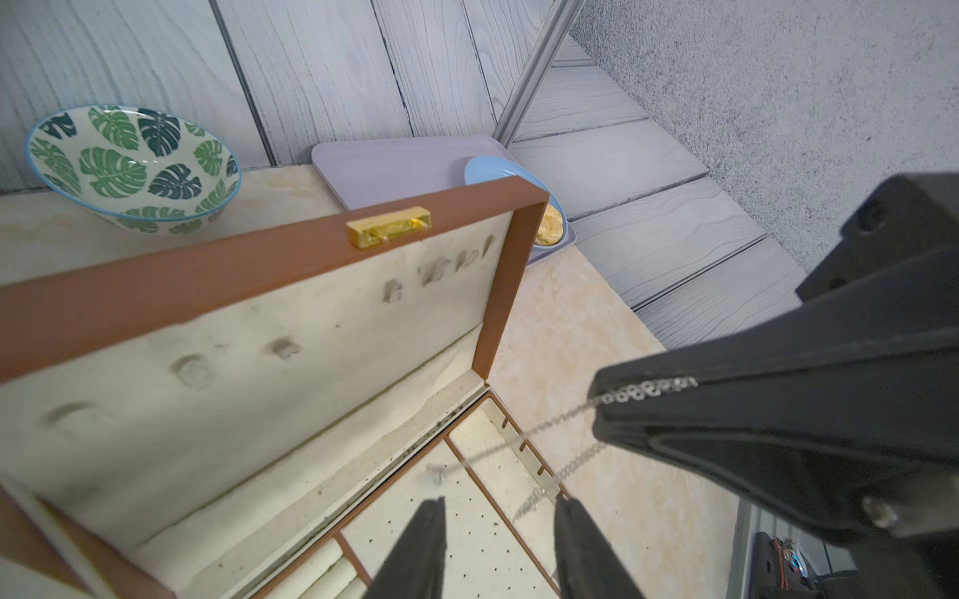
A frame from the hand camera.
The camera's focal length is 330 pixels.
<question>Must the jaws be moved left so they line up with the lid at (181, 360)? Return a boolean.</question>
<answer>True</answer>
<question>Based on this wrist cam shot, is the leaf-patterned bowl at (135, 163) left of where the TCP is now? Return a boolean.</question>
<answer>True</answer>
<question>How far ahead along the tool axis is the lid at (181, 360) from the TCP?</question>
<answer>23 millimetres</answer>
